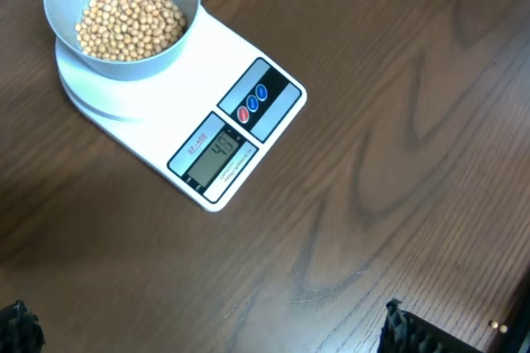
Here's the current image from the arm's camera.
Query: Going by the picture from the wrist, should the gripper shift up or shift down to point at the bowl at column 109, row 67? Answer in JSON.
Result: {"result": "up"}
